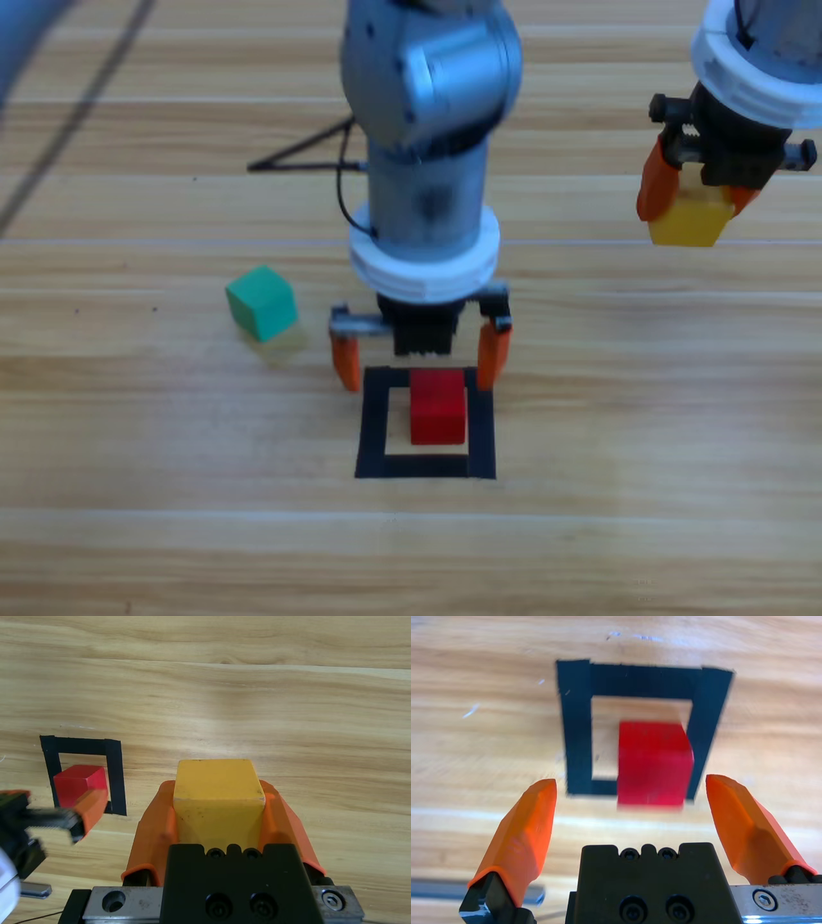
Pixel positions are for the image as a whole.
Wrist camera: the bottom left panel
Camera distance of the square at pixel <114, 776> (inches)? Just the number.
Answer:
12.3
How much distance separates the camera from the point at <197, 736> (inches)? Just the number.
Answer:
11.1
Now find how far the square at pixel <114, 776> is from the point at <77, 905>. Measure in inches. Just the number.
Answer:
9.9
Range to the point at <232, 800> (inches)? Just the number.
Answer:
4.6
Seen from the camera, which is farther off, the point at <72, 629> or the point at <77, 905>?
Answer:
point at <72, 629>
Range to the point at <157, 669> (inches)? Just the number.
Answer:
10.2
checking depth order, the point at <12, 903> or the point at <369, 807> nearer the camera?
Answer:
point at <12, 903>
